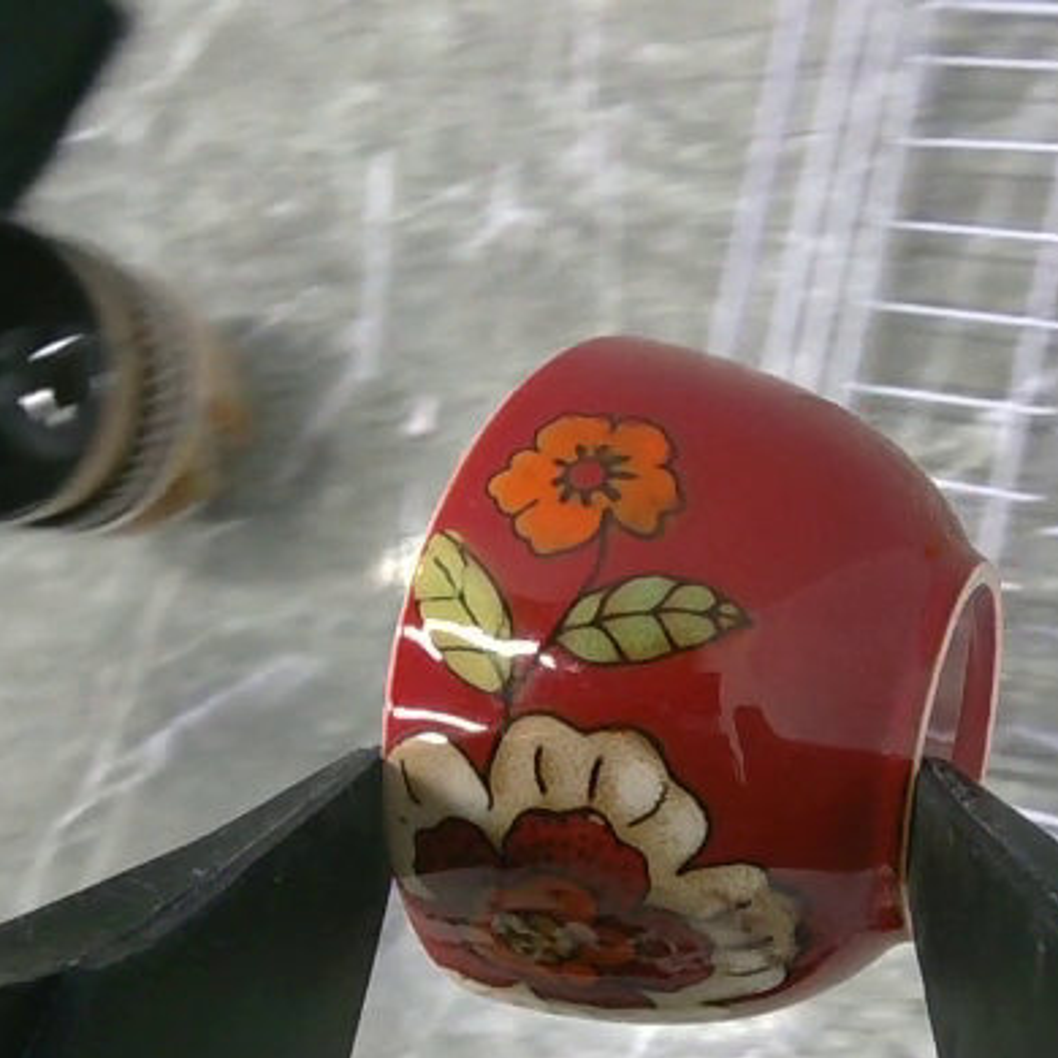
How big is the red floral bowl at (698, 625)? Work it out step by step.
True span ≈ 9.4 cm
Opposite edges: (596, 1015), (785, 384)
Span in the image = √((785 - 596)² + (1015 - 384)²) = 659 px
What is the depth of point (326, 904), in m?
0.120
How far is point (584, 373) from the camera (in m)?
0.153
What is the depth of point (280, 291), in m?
0.474
